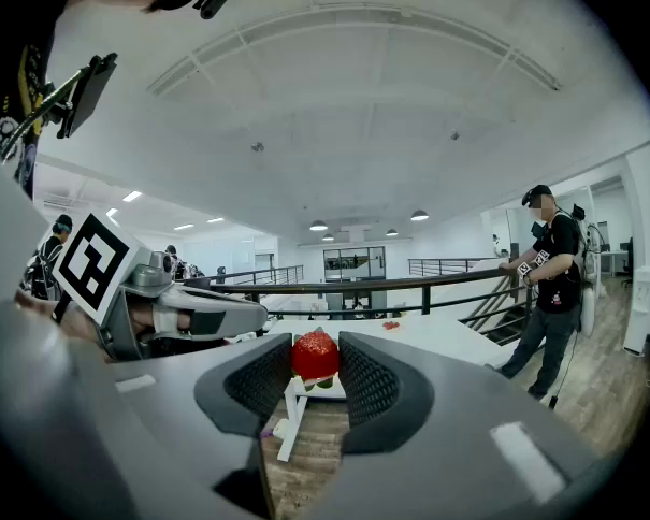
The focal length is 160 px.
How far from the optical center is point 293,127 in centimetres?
234.7

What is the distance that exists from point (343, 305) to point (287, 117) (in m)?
8.099

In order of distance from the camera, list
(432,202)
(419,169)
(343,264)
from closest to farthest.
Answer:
(419,169)
(432,202)
(343,264)

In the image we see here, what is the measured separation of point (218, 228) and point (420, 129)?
7.626m

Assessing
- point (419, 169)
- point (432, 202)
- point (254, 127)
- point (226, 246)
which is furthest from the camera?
point (226, 246)

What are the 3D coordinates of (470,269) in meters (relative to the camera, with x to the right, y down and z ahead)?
(4.466, 0.307, 4.084)

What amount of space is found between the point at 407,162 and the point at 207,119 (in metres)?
4.380

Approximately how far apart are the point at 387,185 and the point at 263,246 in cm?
503.1

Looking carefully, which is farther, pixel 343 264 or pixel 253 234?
pixel 343 264

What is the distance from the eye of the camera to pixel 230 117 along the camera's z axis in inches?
69.86

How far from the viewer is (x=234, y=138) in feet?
7.129

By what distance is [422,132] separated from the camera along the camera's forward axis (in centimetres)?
255.4

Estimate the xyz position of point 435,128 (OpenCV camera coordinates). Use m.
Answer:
(2.278, -2.648, 2.379)

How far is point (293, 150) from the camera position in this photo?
291.4 centimetres

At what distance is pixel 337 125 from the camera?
2435mm

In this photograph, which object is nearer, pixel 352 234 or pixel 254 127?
pixel 254 127

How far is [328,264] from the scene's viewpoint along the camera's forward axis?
840.2 cm

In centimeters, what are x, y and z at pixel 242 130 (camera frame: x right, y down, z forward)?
(-136.8, -216.2, 207.9)

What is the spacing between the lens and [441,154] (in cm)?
311.5

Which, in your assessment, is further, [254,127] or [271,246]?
[271,246]

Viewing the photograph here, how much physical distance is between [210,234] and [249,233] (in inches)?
79.13

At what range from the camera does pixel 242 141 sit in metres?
2.289

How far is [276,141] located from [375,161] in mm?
2361
